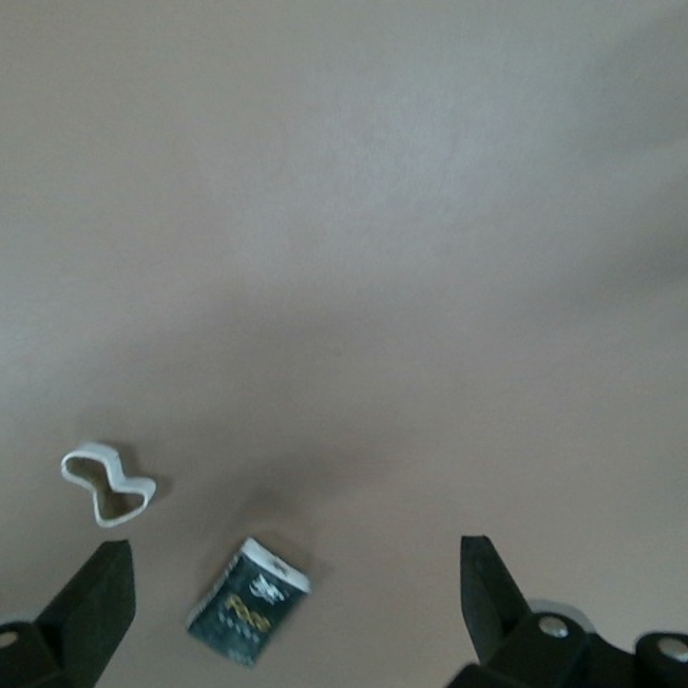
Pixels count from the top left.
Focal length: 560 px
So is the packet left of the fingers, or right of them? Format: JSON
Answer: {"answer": "left"}
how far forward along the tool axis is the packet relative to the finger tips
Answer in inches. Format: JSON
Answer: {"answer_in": 7.9}
